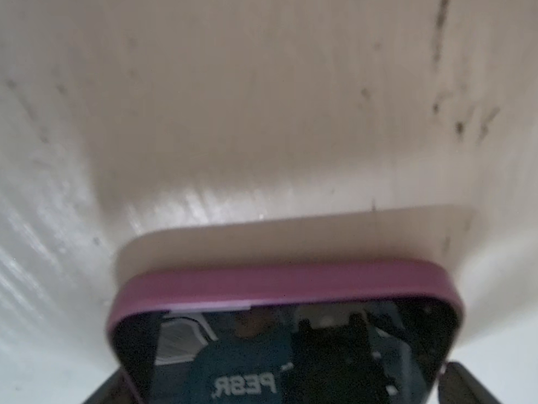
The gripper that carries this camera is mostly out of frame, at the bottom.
Reaching the pink case seen at (282,287) means the fingers travel 1 mm to the left, 39 mm up and 10 mm back.
